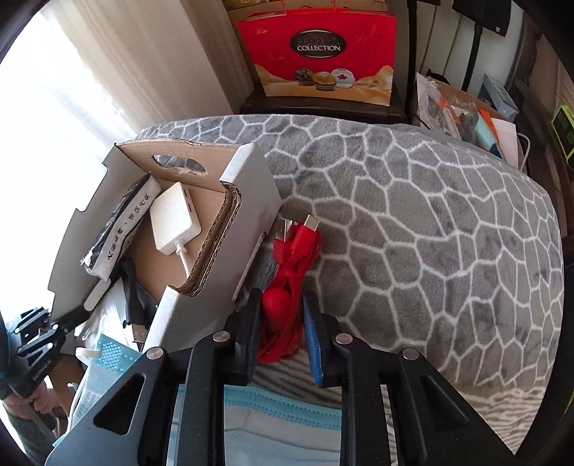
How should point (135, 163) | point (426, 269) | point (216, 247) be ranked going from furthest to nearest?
point (135, 163)
point (426, 269)
point (216, 247)

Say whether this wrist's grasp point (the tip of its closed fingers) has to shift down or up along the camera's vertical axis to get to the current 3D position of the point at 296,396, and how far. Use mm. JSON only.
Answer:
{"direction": "down", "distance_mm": 62}

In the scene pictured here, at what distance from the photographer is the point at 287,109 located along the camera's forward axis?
0.490 meters

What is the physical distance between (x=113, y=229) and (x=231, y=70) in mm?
558

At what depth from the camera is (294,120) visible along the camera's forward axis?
191 millimetres

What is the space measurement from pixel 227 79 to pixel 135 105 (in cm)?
33.2

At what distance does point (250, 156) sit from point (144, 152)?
0.431ft

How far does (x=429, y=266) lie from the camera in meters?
0.122

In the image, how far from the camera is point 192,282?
95mm

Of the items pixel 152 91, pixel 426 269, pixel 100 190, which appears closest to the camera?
pixel 426 269

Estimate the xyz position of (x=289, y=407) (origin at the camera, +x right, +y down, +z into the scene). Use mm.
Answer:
(4, 96, 98)

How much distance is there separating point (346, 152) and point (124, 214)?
19.3cm

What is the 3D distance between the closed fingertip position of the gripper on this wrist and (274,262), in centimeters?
2.7

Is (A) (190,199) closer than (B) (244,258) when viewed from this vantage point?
No

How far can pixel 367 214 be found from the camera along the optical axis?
14.5 cm

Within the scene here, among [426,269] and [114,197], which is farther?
[114,197]

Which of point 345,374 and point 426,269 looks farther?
point 426,269

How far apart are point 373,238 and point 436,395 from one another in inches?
4.22

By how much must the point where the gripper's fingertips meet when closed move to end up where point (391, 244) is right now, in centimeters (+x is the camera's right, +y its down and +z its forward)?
(7.2, -3.2, 0.5)

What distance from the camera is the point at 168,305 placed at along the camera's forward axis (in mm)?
80

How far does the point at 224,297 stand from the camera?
11.8 centimetres

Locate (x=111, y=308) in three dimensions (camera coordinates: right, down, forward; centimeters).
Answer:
(-15.4, 6.3, 14.8)

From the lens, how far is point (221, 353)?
0.236 feet

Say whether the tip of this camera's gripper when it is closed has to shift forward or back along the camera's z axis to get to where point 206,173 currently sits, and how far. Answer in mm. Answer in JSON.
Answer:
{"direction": "forward", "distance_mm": 25}

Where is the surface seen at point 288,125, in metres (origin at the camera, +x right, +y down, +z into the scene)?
(0.006, -0.106, 0.189)

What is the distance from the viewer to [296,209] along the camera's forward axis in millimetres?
157

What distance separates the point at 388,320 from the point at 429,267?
0.045m
